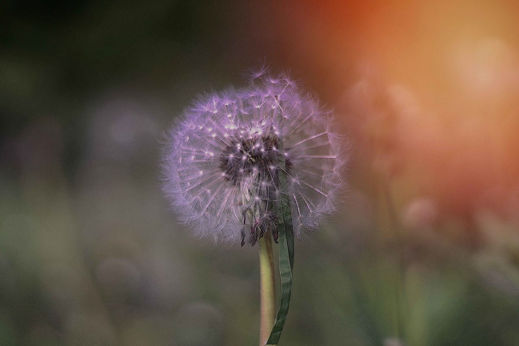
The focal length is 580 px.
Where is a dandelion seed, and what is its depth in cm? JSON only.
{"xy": [256, 163], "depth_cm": 13.3}
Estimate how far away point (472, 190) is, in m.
0.155
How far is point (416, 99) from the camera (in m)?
0.159
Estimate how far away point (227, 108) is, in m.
0.143
